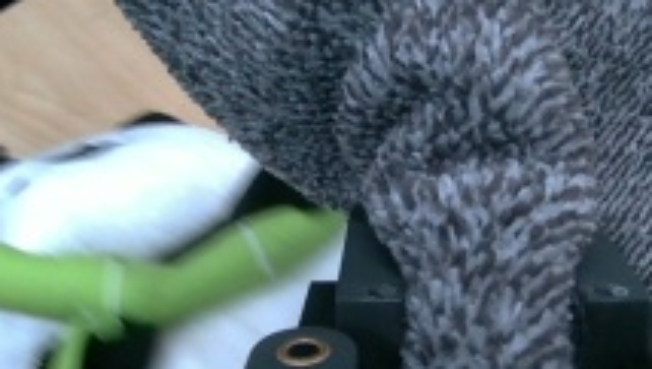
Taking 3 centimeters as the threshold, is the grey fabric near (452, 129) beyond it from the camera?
Yes.
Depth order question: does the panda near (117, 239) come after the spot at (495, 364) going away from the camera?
Yes.
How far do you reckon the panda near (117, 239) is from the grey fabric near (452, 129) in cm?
Around 16.2 centimeters.
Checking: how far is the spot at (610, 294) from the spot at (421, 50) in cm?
Around 3.6 centimeters.
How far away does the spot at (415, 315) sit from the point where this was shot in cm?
Around 7.4 centimeters.
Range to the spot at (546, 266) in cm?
Around 7.3 centimeters.
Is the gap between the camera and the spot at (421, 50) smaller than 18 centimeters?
Yes.
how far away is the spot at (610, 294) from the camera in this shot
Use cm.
Around 7.1 centimeters.
